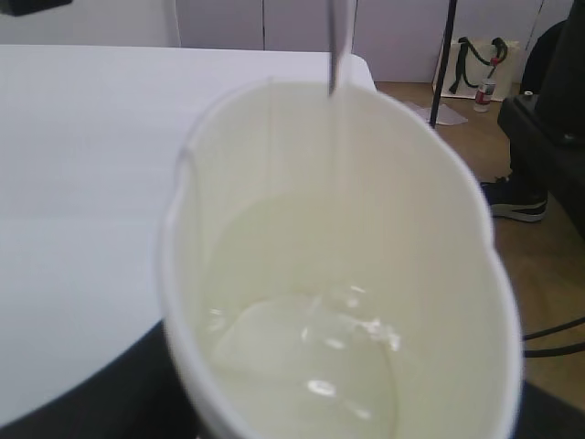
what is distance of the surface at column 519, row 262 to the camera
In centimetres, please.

127.6 centimetres.

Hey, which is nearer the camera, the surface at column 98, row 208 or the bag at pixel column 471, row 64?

The surface at column 98, row 208.

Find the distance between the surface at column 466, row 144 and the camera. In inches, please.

69.3 inches.

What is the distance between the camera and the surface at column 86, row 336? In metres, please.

0.226 metres.

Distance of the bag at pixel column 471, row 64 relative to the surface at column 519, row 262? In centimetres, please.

104.7 centimetres.

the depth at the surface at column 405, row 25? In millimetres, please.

1966 millimetres.

